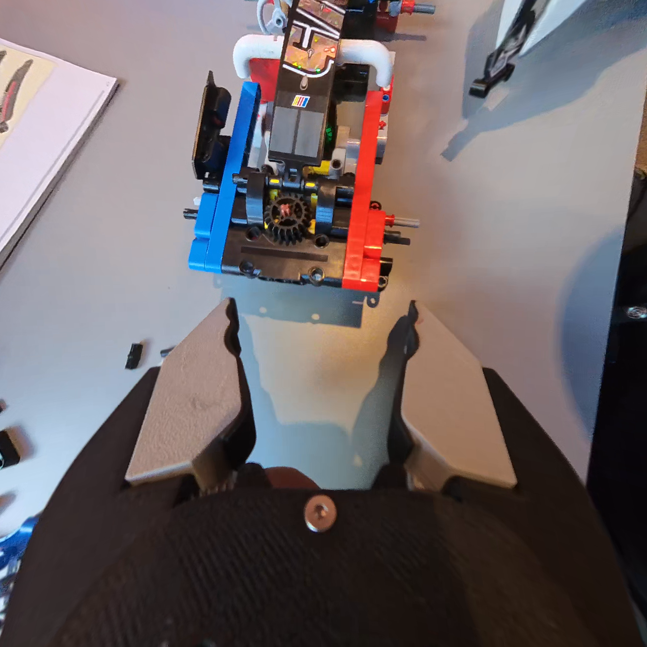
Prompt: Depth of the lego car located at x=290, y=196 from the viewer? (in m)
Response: ~0.124m.

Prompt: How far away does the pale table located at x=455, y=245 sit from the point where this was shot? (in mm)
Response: ~173mm.

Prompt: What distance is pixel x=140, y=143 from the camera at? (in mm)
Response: ~193mm.

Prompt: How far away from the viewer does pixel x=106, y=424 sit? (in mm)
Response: ~69mm.

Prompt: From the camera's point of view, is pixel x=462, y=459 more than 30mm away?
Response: Yes.

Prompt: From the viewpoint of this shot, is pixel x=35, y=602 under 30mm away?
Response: No.

